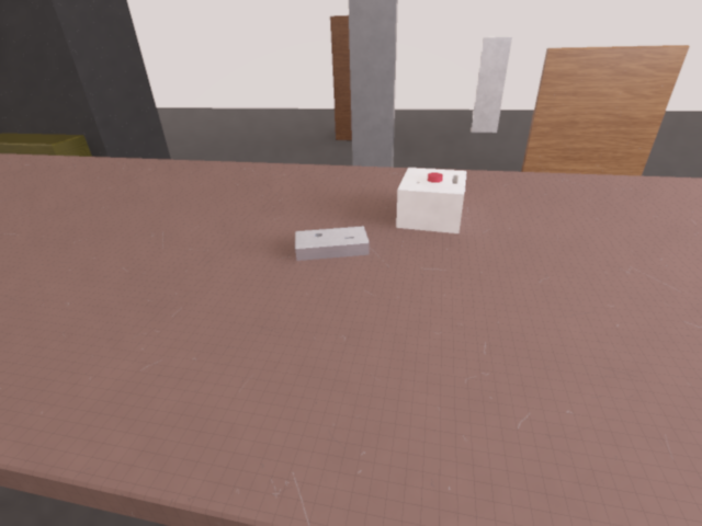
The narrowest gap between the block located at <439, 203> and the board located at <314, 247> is 5 cm.
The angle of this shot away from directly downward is 59 deg.
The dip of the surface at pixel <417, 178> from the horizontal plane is 0 deg.
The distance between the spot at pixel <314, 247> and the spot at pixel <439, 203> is 17 cm.
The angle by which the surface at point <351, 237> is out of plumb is 90 deg.
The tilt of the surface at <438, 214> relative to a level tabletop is 90 deg.
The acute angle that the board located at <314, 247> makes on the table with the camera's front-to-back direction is 84 deg.
